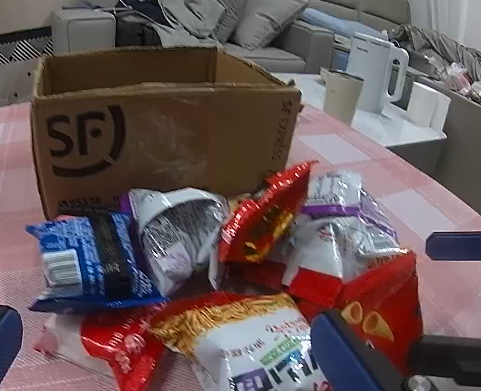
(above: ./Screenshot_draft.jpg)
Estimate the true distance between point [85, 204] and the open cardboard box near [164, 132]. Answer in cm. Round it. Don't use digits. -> Nine centimetres.
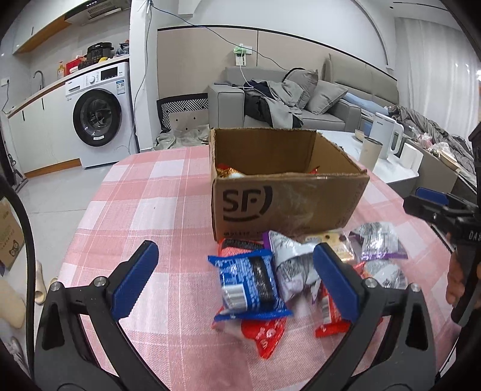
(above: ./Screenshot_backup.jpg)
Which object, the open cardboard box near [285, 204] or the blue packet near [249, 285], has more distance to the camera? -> The open cardboard box.
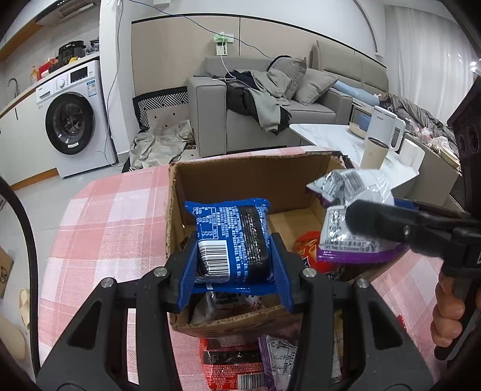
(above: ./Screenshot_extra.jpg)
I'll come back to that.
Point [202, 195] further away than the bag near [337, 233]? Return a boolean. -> True
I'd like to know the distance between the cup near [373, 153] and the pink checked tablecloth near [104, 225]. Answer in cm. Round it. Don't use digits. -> Eighty-eight centimetres.
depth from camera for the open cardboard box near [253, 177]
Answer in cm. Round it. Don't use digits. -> Twenty-five centimetres.
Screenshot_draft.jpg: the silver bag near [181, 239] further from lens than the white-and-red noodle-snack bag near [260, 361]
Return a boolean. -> True
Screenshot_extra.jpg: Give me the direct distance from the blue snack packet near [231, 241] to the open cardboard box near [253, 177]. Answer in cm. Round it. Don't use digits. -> Fifteen centimetres.
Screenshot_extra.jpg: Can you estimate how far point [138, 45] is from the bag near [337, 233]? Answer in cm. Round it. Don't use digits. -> Two hundred twenty-two centimetres.
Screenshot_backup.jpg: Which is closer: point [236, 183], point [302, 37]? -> Point [236, 183].
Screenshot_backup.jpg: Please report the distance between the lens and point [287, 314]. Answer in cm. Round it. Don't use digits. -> Fifteen centimetres.
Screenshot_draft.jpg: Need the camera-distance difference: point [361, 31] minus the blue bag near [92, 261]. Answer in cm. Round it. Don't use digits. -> Two hundred seventeen centimetres.
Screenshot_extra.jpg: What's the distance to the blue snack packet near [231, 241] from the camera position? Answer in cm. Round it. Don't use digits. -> Twelve centimetres.
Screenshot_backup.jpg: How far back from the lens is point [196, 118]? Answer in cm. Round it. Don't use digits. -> Two hundred twenty-four centimetres.
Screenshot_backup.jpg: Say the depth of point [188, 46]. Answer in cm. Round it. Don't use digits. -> One hundred fifty-eight centimetres.
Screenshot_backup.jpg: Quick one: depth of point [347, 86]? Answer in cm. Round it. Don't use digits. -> Two hundred one centimetres.
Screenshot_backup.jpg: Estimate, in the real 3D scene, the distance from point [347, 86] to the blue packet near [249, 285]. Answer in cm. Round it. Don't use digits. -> Two hundred ninety-one centimetres.
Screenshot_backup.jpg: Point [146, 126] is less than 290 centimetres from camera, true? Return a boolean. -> True
